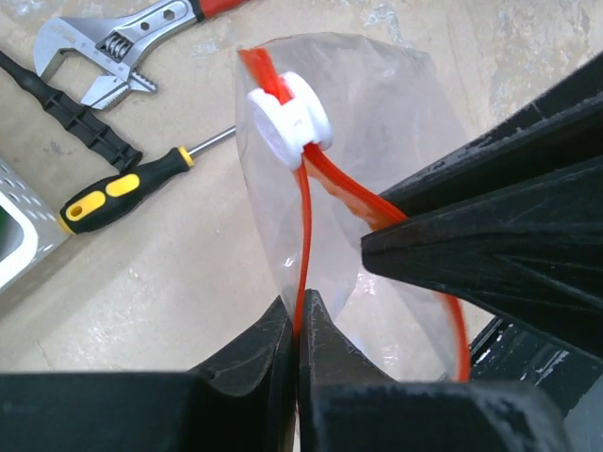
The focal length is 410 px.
Current distance from fingertips to the yellow-black screwdriver?
Answer:
21.0 cm
How far does the camera sit from the white basket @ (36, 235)?
Answer:
23.3 cm
What left-right shift would put the TCP in line with the white basket?
Answer:
left: 15.8 cm
